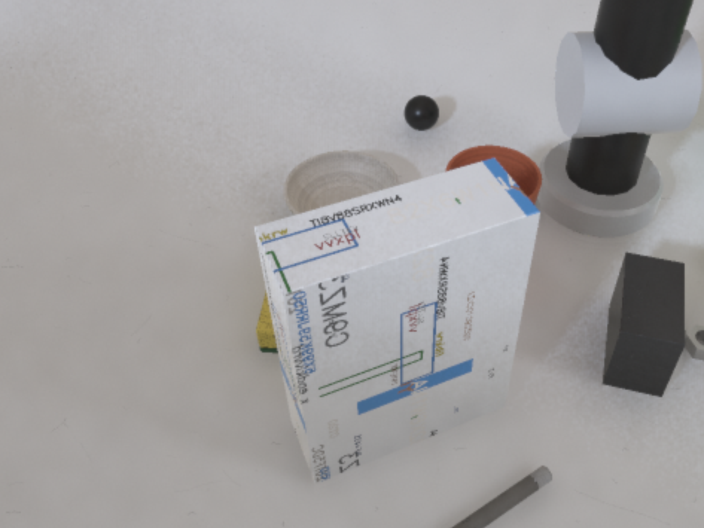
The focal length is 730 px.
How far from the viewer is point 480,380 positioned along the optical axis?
0.528 metres

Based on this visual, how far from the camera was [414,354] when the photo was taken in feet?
1.551

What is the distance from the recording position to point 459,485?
0.532 m

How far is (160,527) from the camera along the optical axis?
526mm

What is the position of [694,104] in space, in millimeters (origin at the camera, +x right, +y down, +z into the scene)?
(291, -135, 594)

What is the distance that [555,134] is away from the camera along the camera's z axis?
806mm

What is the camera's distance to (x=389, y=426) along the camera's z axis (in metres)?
0.523

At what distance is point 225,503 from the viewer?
1.755 ft

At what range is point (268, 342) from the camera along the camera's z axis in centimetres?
61.0

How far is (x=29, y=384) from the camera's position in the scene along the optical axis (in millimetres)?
613
